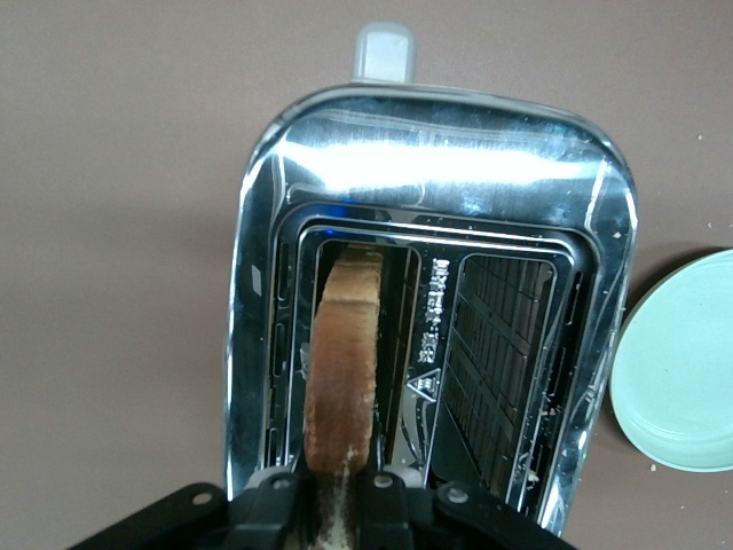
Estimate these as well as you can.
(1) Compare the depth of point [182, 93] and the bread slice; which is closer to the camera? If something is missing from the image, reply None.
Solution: The bread slice, I think.
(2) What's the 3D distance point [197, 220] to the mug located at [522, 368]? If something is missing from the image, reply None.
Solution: None
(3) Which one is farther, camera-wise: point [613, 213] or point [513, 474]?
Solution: It would be point [513, 474].
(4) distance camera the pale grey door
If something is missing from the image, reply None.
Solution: None
